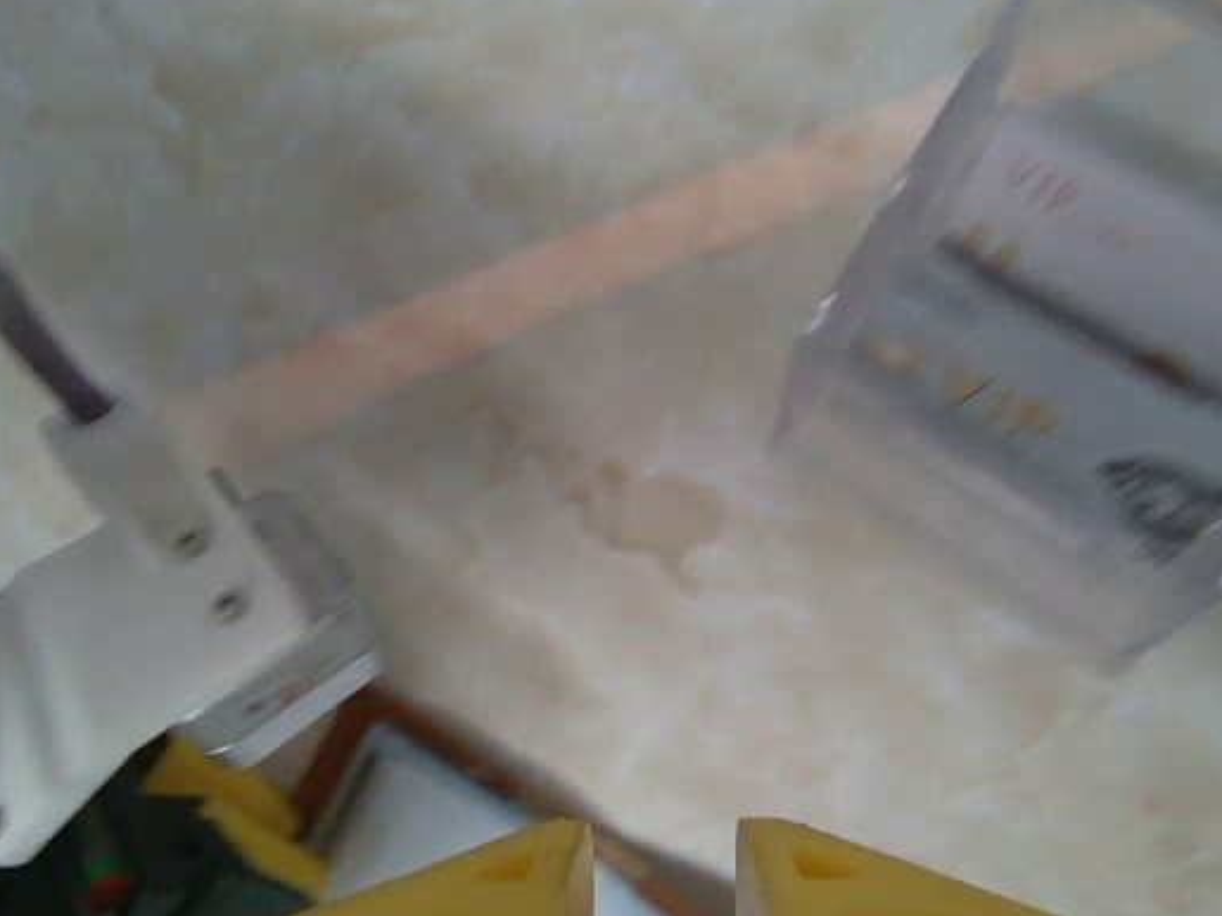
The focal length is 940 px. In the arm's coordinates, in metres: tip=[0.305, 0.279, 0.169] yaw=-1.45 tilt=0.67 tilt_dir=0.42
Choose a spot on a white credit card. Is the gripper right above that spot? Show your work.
White credit card: pixel (1216, 300)
Spot straight below the gripper: (797, 752)
Error right in the picture ~ 0.093 m
Error up in the picture ~ 0.095 m
Picture right, in the arm's axes = (cos(yaw), sin(yaw)) = (cos(-1.45), sin(-1.45)) = (0.121, -0.993)
Picture up, in the arm's axes = (-sin(yaw), cos(yaw)) = (0.993, 0.121)
Move = error right * picture right + error up * picture up = 0.093 * (0.121, -0.993) + 0.095 * (0.993, 0.121) = (0.106, -0.081) m
Goal = tip + move = (0.305, 0.279) + (0.106, -0.081) = (0.411, 0.198) m
Distance to move = sqrt(0.106**2 + (-0.081)**2) = 0.133 m
Lined up (within 0.02 m)? 0.133 >= 0.02, so no
